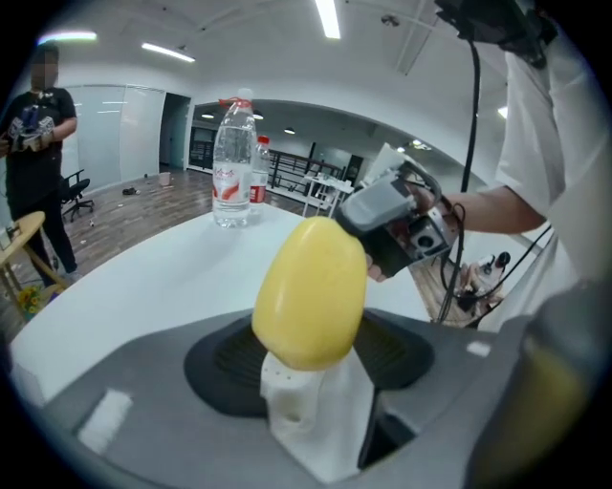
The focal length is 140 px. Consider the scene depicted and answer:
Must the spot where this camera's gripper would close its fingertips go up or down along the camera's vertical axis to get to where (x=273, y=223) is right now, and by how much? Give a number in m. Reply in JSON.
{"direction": "up", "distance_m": 0.098}

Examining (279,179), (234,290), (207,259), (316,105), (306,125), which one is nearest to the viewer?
(234,290)

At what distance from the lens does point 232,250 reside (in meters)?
0.267

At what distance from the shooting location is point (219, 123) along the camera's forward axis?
3.615 meters

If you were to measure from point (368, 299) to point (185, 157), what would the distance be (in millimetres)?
5624

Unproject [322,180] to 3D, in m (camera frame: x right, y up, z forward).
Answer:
(0.199, 0.722, 1.713)

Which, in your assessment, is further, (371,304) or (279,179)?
(279,179)

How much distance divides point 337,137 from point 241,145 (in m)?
6.185

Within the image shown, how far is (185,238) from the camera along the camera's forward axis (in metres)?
0.256

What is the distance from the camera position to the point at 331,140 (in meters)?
4.981

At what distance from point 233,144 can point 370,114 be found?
3.203 metres

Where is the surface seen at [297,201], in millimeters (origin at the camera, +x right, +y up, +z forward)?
(-205, 883, 3282)

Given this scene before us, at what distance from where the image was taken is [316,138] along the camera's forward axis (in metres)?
4.881

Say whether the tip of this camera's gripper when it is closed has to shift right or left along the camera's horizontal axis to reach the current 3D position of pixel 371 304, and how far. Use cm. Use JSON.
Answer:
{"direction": "right", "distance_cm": 10.8}

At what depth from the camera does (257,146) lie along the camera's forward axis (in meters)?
0.319

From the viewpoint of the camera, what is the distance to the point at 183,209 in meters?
1.664

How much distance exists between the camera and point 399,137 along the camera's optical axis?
4.003 m

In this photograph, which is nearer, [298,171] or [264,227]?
[264,227]

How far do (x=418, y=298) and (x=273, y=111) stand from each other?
6243mm

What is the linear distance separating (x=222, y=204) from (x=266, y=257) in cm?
14.6

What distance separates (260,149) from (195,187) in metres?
3.208

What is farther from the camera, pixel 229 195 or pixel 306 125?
pixel 306 125

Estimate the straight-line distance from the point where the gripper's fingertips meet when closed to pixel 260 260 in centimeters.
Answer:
18.3

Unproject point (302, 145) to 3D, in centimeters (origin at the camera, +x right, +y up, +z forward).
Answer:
(-15.7, 363.3, 502.8)

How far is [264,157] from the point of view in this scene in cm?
33.7

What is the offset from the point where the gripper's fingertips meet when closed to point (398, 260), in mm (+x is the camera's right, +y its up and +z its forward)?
(88, 31, 25)

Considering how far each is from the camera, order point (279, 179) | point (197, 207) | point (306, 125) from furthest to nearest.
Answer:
point (306, 125) > point (279, 179) > point (197, 207)
